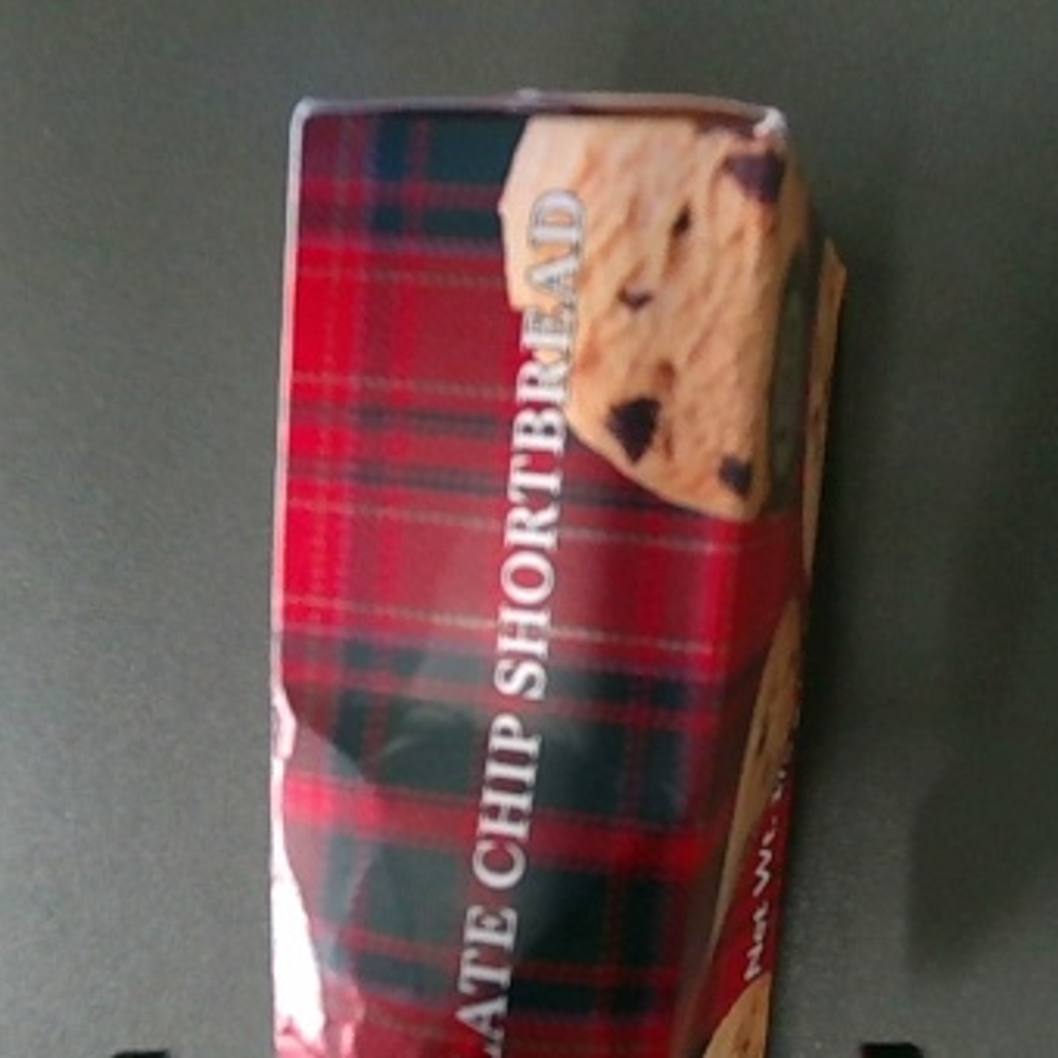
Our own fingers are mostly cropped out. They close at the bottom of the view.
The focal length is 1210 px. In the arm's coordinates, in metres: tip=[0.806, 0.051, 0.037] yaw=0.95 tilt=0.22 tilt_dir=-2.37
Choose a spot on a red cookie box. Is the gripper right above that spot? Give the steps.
Red cookie box: pixel (527, 776)
Spot straight below the gripper: (508, 1053)
Gap right in the image ≈ 0.019 m
Gap up in the image ≈ 0.051 m
Image right, in the arm's axes = (cos(yaw), sin(yaw)) = (cos(0.95), sin(0.95)) = (0.582, 0.813)
Image up, in the arm's axes = (-sin(yaw), cos(yaw)) = (-0.813, 0.582)
Move = gap right × image right + gap up × image up = 0.019 × (0.582, 0.813) + 0.051 × (-0.813, 0.582) = (-0.030, 0.045) m
Goal = tip + move = (0.806, 0.051) + (-0.030, 0.045) = (0.776, 0.096) m
Length of the move = √((-0.030)² + 0.045²) = 0.054 m
Lined up (within 0.02 m)? 0.054 ≥ 0.02, so no
